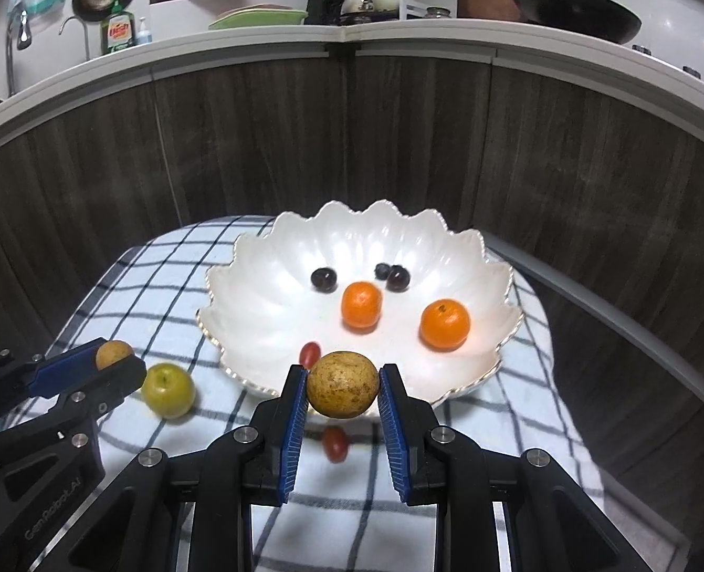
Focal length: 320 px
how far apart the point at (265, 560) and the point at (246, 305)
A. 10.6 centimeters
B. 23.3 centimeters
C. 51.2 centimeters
B.
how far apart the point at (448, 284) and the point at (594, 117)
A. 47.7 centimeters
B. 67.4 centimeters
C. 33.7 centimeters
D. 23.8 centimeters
C.
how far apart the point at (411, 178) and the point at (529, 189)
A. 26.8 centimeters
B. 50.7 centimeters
A.
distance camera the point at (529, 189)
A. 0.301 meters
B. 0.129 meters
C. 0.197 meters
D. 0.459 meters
D.
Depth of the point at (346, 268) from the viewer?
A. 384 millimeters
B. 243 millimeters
A.
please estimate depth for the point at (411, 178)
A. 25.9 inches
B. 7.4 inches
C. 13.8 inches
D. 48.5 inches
A.
